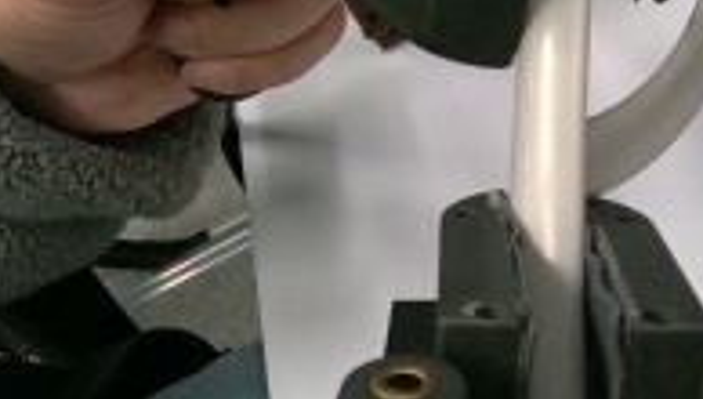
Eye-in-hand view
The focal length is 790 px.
Which is at a greater distance from the camera, the surface at (487, 339) or the surface at (672, 157)?
(A) the surface at (487, 339)
(B) the surface at (672, 157)
(B)

Which is at a greater distance from the camera, the surface at (262, 114) or the surface at (679, 175)?
(A) the surface at (679, 175)
(B) the surface at (262, 114)
(B)

Which is at a greater distance from the camera, the surface at (443, 5) or the surface at (454, 197)?
(A) the surface at (454, 197)
(B) the surface at (443, 5)
(A)

How far is the surface at (552, 371) from where the picture was taken?
(A) 83 mm
(B) 54 mm
(A)

I'm wondering how far the surface at (679, 175) is from the surface at (262, 114).
(A) 634 mm
(B) 356 mm
(C) 200 mm
(D) 112 mm
(C)

